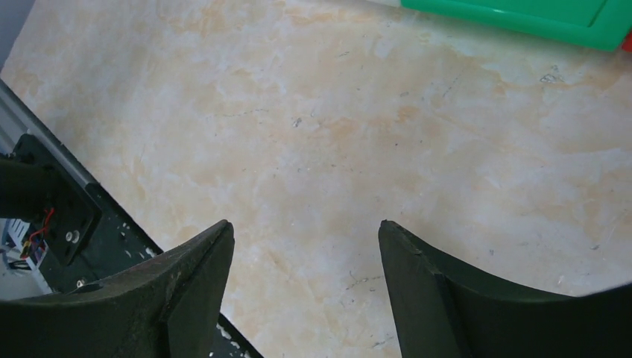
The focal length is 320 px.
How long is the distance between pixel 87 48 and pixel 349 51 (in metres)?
0.356

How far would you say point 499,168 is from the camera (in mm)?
198

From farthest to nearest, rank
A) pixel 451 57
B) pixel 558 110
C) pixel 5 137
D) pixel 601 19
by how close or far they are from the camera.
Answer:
pixel 5 137
pixel 451 57
pixel 558 110
pixel 601 19

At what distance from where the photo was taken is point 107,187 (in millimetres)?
346

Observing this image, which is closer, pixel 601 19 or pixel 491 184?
pixel 601 19

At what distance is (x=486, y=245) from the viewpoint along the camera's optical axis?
0.638ft

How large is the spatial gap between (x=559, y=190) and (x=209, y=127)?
27.2 cm

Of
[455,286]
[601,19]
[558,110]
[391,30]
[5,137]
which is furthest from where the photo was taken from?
[5,137]

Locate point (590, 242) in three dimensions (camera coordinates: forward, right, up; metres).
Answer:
(0.174, 0.150, -0.034)

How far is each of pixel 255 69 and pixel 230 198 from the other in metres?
0.117

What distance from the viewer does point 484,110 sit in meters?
0.206

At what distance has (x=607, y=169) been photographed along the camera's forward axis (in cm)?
17.6

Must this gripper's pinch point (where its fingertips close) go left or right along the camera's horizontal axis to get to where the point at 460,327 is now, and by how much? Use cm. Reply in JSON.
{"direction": "right", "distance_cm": 3.6}

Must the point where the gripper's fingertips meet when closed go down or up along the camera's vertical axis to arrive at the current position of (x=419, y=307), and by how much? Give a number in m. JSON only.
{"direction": "down", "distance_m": 0.017}

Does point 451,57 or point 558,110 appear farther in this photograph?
point 451,57

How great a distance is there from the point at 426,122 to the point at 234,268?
18.7 centimetres

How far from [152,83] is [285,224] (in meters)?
0.225

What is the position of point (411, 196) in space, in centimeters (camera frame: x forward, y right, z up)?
(21.7, 6.4, -1.0)

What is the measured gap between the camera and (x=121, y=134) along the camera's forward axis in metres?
0.350

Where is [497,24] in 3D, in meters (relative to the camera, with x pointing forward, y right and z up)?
(0.187, 0.107, 0.092)

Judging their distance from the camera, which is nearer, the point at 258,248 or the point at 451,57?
the point at 451,57

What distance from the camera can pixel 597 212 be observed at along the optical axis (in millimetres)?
175

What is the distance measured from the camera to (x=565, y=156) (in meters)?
0.185

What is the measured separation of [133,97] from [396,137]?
0.293 m

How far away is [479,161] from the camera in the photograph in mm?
203

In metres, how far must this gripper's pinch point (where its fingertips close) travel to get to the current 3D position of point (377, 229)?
0.088

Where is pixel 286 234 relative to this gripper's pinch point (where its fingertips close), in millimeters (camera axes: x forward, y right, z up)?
(101, -19, -21)
